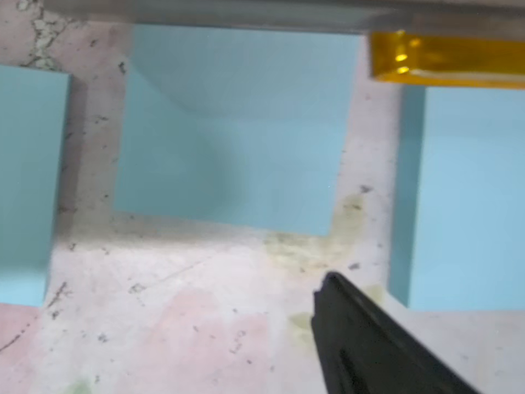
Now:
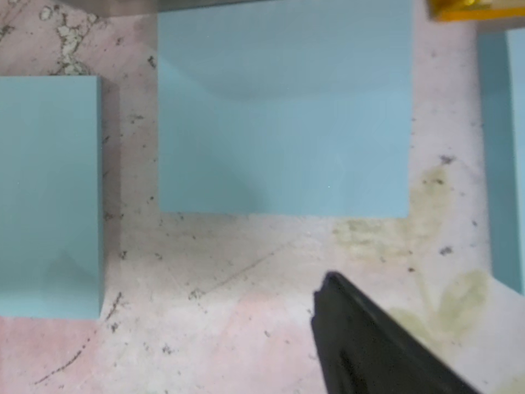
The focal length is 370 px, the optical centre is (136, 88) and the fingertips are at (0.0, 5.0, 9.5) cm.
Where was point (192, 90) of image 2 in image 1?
[158, 101]
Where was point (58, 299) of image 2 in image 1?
[4, 285]
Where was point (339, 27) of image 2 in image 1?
[294, 63]
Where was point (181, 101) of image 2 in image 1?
[147, 109]
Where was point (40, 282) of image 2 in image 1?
out of view
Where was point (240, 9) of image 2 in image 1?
[210, 32]
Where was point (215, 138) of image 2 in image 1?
[173, 147]
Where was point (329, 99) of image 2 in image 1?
[276, 126]
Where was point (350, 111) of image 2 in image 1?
[292, 138]
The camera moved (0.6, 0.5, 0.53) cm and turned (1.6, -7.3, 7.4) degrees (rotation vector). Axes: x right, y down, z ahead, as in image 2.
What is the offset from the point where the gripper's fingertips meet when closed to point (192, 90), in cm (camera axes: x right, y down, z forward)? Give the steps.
Match in image 1: (158, 101)
Lens distortion: small
With the camera's turn undone = (158, 101) rotated by (-1.6, 7.3, -7.4) degrees = (208, 106)
Disparity in x = 208 − 192 = 16 px
Pixels from centre = 208 − 136 = 72 px
Depth = (focal length × move right − pixels from centre × move ahead) / disparity = (370 × 0.6 − 72 × 0.53) / 16 = (222 − 38.16) / 16 = 183.84 / 16 = 11.5 cm
Right of the camera = (x − centre x) × depth / focal length = (192 − 136) × 11.5 / 370 = 1.7 cm
Down from the camera = (y − centre y) × depth / focal length = (90 − 88) × 11.5 / 370 = 0.1 cm
Offset = (right, down, depth) − fingertips = (1.7, 0.1, 11.5) − (0.0, 5.0, 9.5) = (1.7, -4.9, 2.0) cm
If I closed now, would that point be between the fingertips? no
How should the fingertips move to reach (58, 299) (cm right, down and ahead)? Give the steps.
Match in image 1: (4, 285)
Lens distortion: small, but non-square pixels can throw off triangulation
Depth ≈ 12.5 cm
Right of the camera ≈ -2.6 cm
Down from the camera ≈ 6.7 cm
Offset = (right, down, depth) − fingertips = (-2.6, 6.7, 12.5) − (0.0, 5.0, 9.5) = (-2.6, 1.7, 3.0) cm
If I closed now, would that point be between the fingertips? no
